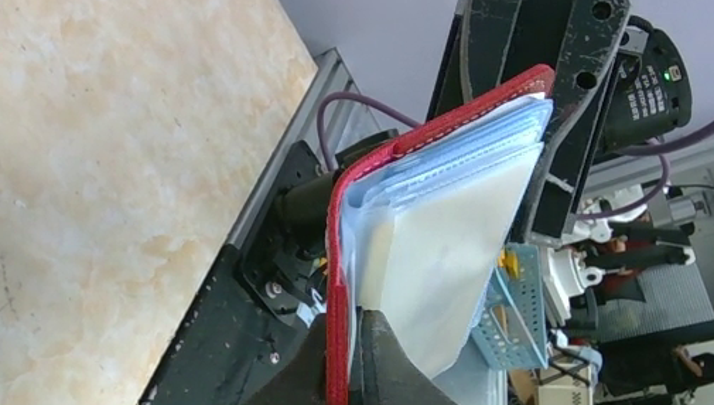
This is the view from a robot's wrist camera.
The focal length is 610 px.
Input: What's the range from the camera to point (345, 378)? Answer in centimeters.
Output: Looks like 9.9cm.
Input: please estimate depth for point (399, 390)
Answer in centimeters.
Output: That's 9.6cm.
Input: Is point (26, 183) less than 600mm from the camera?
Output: Yes.
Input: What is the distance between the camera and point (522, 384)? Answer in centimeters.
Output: Point (522, 384) sits about 294.8cm away.
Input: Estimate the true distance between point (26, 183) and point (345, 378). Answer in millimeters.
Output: The distance is about 287mm.
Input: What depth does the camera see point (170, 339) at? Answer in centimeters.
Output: Maybe 38.0cm.
